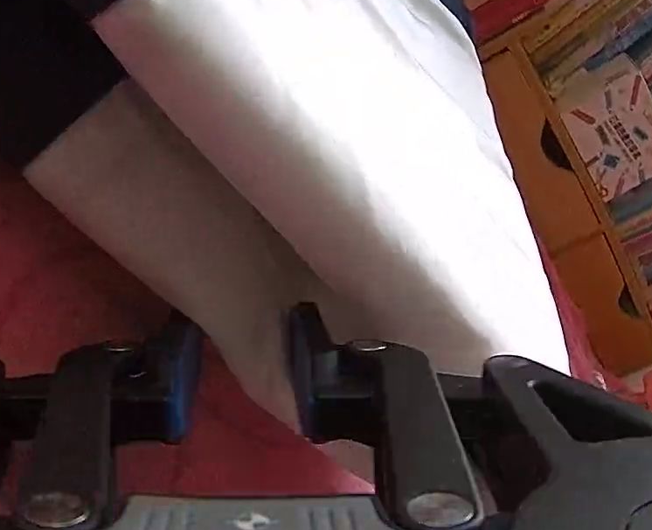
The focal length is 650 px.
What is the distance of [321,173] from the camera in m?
0.115

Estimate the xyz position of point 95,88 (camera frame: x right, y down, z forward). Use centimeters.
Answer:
(-4.4, -3.4, 11.7)

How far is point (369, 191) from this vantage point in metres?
0.121

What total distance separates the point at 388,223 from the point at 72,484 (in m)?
0.077

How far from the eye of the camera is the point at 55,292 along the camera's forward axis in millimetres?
139

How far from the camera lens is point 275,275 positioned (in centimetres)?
13.9

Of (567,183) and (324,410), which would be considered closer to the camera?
(324,410)

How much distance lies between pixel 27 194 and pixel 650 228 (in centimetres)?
67.8

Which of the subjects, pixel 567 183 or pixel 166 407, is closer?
pixel 166 407

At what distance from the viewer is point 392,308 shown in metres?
0.128

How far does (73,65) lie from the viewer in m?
0.116

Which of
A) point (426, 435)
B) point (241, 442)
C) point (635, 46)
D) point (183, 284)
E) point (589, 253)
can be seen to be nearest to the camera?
point (426, 435)

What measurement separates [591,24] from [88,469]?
629 mm

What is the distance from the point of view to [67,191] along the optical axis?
12.3 cm

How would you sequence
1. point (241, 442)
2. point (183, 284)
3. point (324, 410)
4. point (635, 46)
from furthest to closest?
1. point (635, 46)
2. point (241, 442)
3. point (183, 284)
4. point (324, 410)

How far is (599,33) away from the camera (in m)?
0.574

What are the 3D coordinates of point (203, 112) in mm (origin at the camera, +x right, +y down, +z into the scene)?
(-20, -25, 104)

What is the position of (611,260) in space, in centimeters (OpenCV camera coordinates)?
(31.1, 0.4, 66.6)

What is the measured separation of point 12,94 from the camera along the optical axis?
0.375ft

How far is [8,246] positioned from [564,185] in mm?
573

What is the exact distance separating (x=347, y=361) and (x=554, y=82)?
0.578 meters

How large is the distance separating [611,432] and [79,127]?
0.352ft
